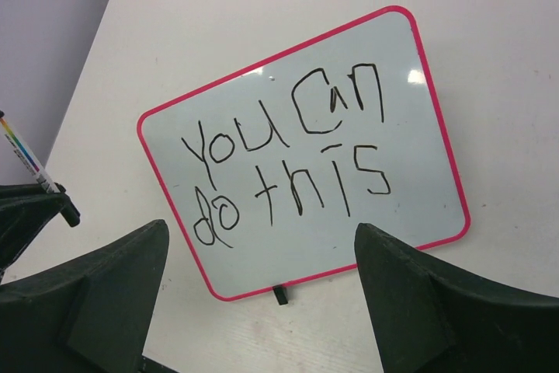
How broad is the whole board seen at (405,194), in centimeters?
34.7cm.

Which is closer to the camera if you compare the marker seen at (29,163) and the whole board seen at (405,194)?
The marker.

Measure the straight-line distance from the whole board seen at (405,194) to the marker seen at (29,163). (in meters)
0.383m.

